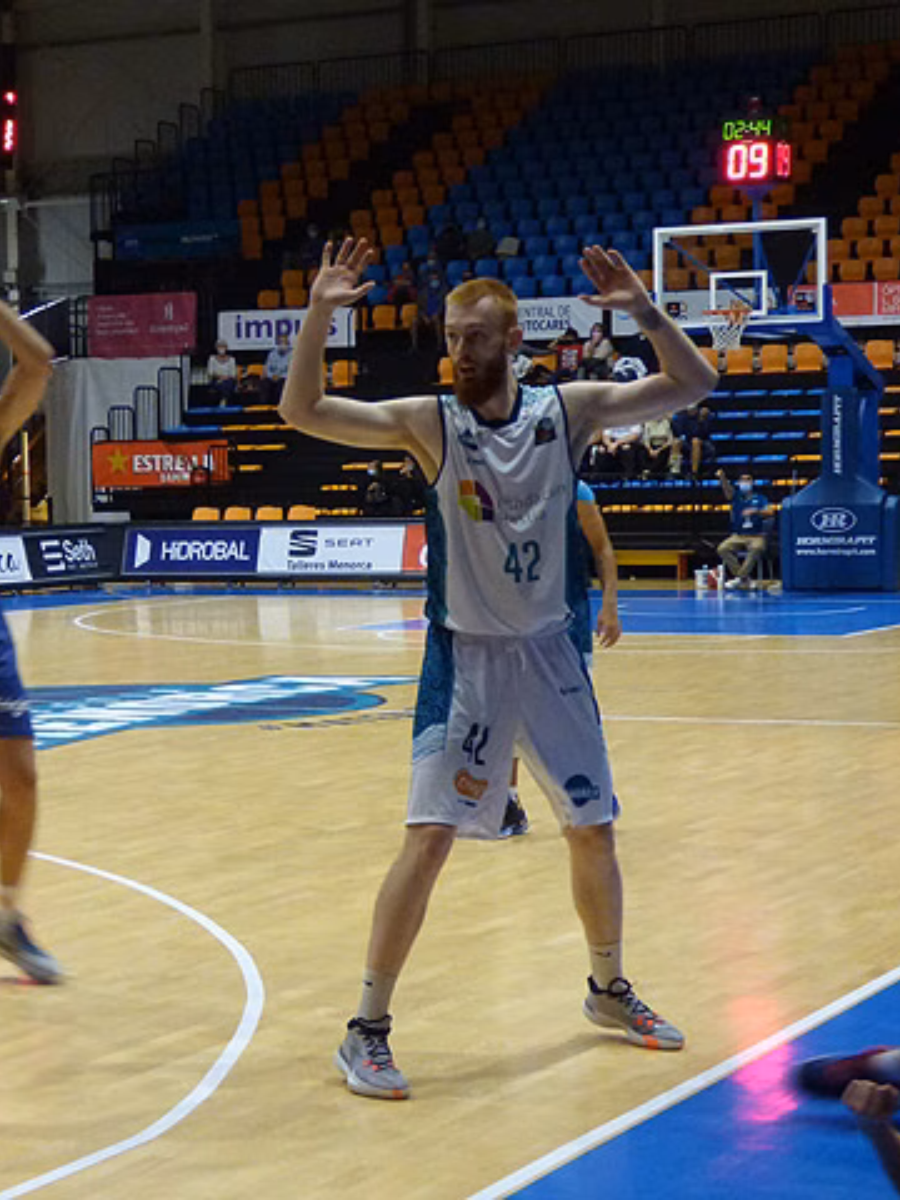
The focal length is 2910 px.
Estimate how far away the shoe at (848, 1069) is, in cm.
708.0
